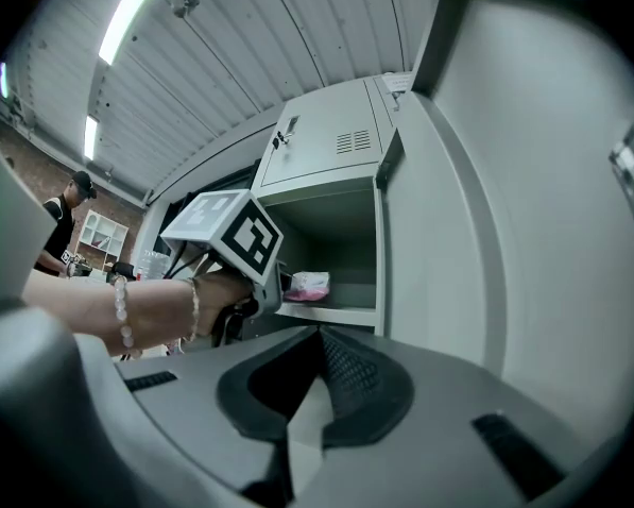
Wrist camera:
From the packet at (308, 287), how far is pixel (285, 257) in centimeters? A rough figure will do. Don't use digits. twenty centimetres
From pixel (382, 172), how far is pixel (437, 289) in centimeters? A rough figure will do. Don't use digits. eighteen centimetres
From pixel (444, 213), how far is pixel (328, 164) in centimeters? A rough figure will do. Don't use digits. twenty-five centimetres
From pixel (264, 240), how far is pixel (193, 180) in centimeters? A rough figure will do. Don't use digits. two hundred seventy-seven centimetres
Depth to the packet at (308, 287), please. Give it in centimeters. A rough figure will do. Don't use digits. twenty-nine centimetres
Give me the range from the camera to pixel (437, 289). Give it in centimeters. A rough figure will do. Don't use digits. eight centimetres
